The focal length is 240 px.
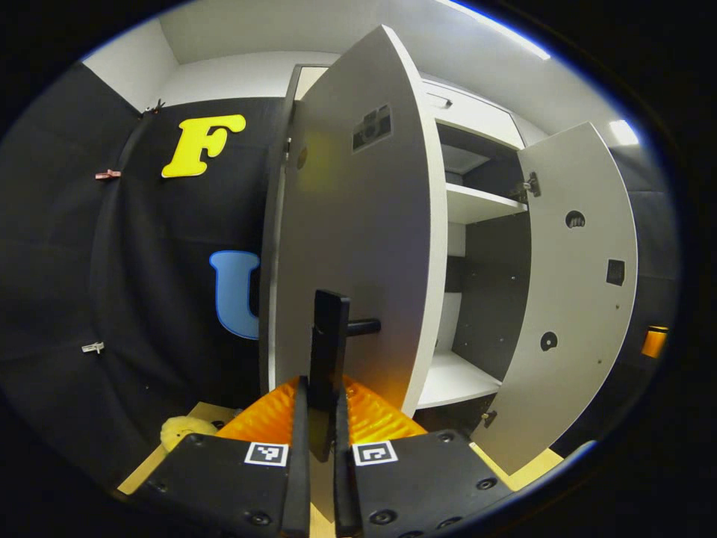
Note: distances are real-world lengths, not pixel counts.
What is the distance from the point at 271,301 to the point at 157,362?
0.683m

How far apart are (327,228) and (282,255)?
0.371 feet

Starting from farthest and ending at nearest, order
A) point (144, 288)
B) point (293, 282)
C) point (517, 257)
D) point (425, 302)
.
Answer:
point (144, 288), point (517, 257), point (293, 282), point (425, 302)

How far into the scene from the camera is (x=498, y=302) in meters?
0.517

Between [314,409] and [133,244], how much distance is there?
829mm

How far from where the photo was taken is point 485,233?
583 mm

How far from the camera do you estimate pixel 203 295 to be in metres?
0.598

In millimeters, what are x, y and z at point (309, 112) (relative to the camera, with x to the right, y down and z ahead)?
(-56, -252, 265)

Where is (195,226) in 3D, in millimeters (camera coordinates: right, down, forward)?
(-483, -150, 586)

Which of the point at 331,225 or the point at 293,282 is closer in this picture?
the point at 331,225

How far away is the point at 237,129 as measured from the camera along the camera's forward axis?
0.609 meters

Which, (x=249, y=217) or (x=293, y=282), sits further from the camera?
(x=249, y=217)

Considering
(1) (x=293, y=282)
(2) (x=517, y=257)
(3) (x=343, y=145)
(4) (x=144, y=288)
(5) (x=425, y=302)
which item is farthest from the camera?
(4) (x=144, y=288)

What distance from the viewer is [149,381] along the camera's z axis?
520 millimetres

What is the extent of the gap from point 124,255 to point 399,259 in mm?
866

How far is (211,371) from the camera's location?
23.64 inches

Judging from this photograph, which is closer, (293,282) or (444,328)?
(293,282)

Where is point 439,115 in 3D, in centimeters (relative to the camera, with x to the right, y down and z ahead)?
(17.7, -33.4, 35.7)

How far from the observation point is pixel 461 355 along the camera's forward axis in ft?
2.092

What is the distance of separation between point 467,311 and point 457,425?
0.378 meters

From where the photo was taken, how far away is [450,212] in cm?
54.9

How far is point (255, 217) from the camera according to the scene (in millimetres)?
638

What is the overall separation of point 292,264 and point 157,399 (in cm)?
90.3
